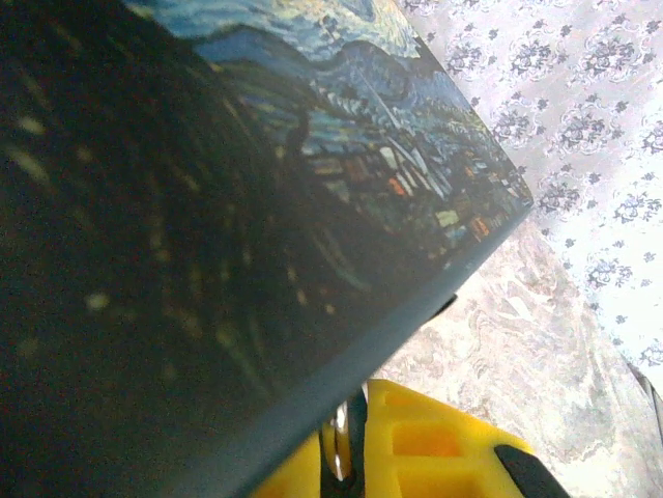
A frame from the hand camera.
Operator: What distance separates the point at column 618, row 81 from the camera (cm)?
Robot: 48.0
Operator: Between the point at column 181, row 234 and the point at column 517, row 123, what's the distance (cm)?
Robot: 59.1
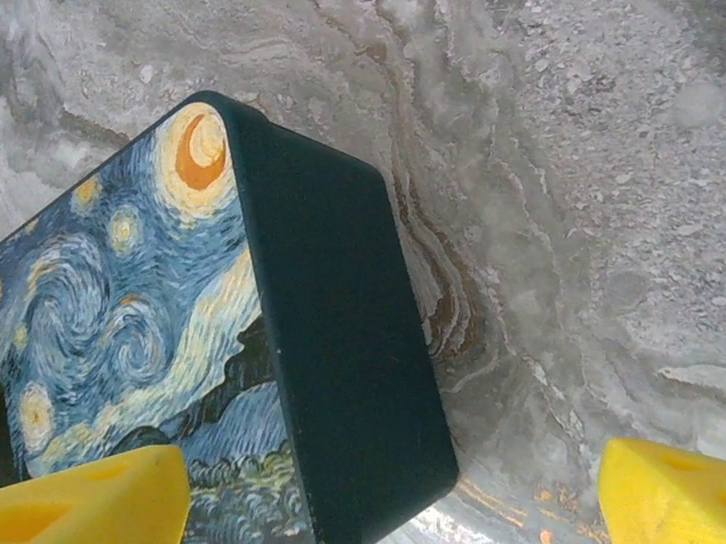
Operator: What distance separates the point at column 381, row 336 from the camera (cm)?
Robot: 15.5
Operator: Between the point at column 262, row 58 and the point at column 481, row 347, what's the distance (cm)?
Robot: 16.1
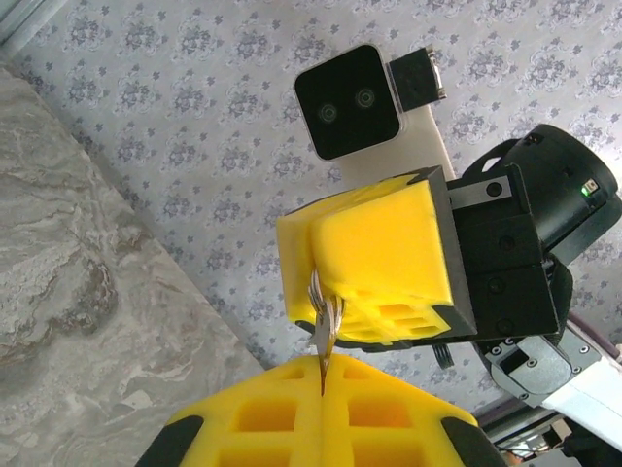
Operator: What distance separates the point at column 345, row 125 from the camera (cm)?
Robot: 17.2
Operator: Between the point at column 345, row 125 and the point at column 27, row 297, what's the distance (cm)?
Robot: 35.9
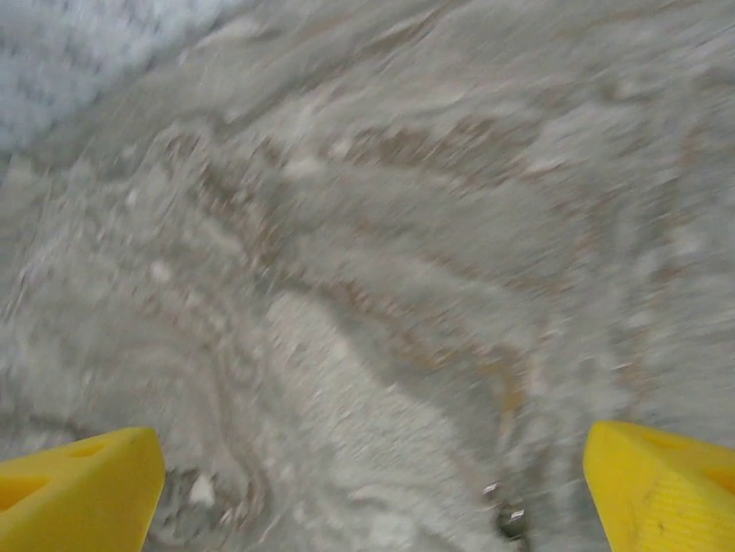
Operator: What distance separates the point at column 234, row 314 from the camera (cm)?
Robot: 30.6
Operator: Between the point at column 485, row 117 and the point at column 78, row 66, what's the distance (cm)?
Robot: 53.7
